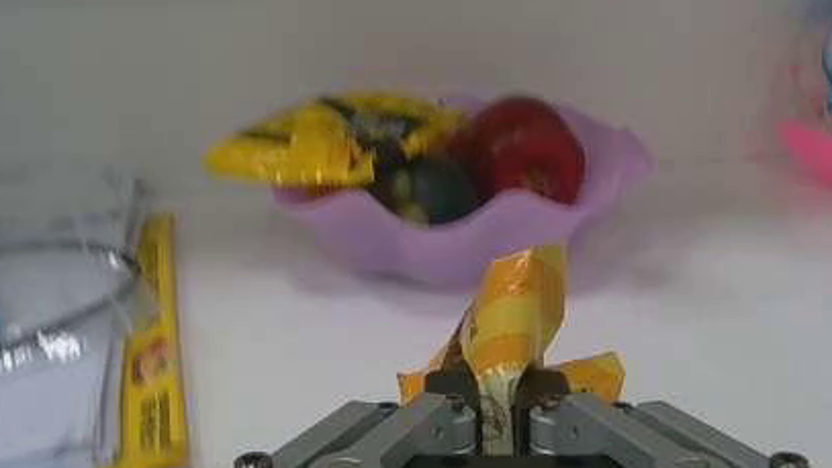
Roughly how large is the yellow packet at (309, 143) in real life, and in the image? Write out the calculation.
Actual size ≈ 12.5 cm
Opposite edges: (210, 151), (455, 132)
Size in pixels = √((455 - 210)² + (151 - 132)²) = 246 px
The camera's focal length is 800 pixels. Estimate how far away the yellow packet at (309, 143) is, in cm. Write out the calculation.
Depth = focal length · actual size / size in pixels = 800 · 12.5 / 246 = 40.7 cm
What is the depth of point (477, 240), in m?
0.362
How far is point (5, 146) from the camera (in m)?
0.516
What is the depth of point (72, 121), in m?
0.516
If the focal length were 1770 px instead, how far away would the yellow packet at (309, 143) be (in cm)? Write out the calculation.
Depth = focal length · actual size / size in pixels = 1770 · 12.5 / 246 = 89.9 cm
